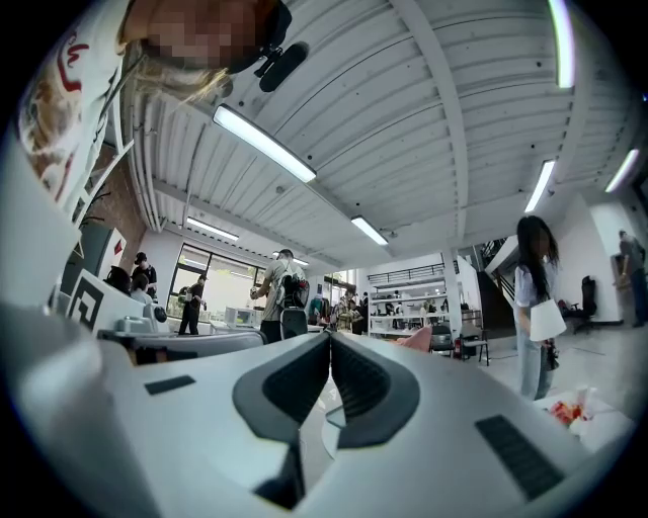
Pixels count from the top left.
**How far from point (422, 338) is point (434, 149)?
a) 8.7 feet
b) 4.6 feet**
a)

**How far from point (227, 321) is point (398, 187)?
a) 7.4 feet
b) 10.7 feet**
b)

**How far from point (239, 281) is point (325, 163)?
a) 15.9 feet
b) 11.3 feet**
a)

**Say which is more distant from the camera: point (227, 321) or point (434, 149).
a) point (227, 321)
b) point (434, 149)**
a)

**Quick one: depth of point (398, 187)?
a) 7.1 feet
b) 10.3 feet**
a)

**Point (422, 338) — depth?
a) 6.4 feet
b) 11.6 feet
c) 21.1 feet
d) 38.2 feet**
a)

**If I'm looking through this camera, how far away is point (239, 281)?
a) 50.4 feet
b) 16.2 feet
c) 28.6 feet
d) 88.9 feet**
b)

